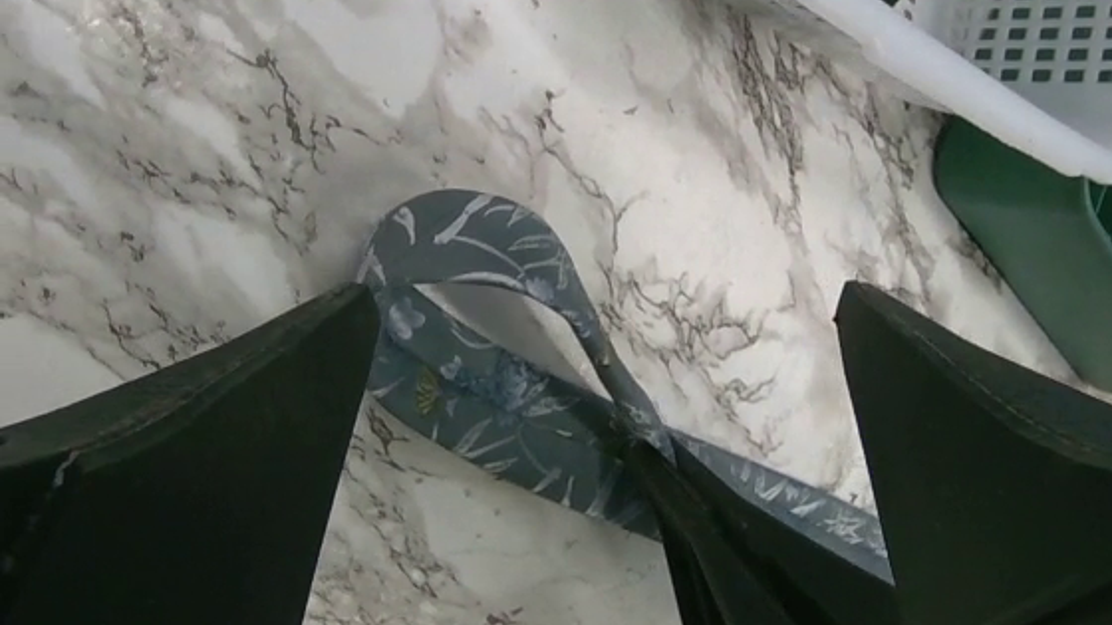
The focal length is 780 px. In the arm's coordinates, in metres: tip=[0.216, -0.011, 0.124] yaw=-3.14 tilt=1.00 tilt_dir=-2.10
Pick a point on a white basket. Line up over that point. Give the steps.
White basket: pixel (1029, 24)
Going straight down, the gripper lands at: (437, 258)
Offset right in the picture ≈ 0.293 m
Offset up in the picture ≈ 0.091 m
Picture right, in the arm's axes = (cos(yaw), sin(yaw)) = (cos(-3.14), sin(-3.14)) = (-1.000, -0.002)
Picture up, in the arm's axes = (-sin(yaw), cos(yaw)) = (0.002, -1.000)
Move = offset right * picture right + offset up * picture up = 0.293 * (-1.000, -0.002) + 0.091 * (0.002, -1.000) = (-0.293, -0.092) m
New position = tip + move = (0.216, -0.011) + (-0.293, -0.092) = (-0.077, -0.103) m
Distance to move = sqrt((-0.293)^2 + (-0.092)^2) = 0.307 m
Lined up to begin with (within 0.02 m)? 0.307 >= 0.02, so no
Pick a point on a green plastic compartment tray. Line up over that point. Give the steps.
Green plastic compartment tray: pixel (1105, 262)
Going straight down, the gripper lands at: (437, 258)
Offset right in the picture ≈ 0.331 m
Offset up in the picture ≈ -0.026 m
Picture right, in the arm's axes = (cos(yaw), sin(yaw)) = (cos(-3.14), sin(-3.14)) = (-1.000, -0.002)
Picture up, in the arm's axes = (-sin(yaw), cos(yaw)) = (0.002, -1.000)
Move = offset right * picture right + offset up * picture up = 0.331 * (-1.000, -0.002) + (-0.026) * (0.002, -1.000) = (-0.331, 0.025) m
New position = tip + move = (0.216, -0.011) + (-0.331, 0.025) = (-0.115, 0.014) m
Distance to move = sqrt((-0.331)^2 + 0.025^2) = 0.332 m
Lined up to begin with (within 0.02 m)? 0.332 >= 0.02, so no
